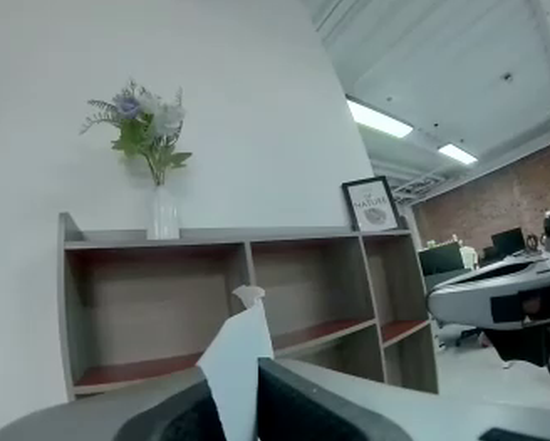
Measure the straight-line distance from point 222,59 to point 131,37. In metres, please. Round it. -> 0.3 m
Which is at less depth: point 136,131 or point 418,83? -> Point 136,131
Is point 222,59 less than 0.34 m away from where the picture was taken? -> No
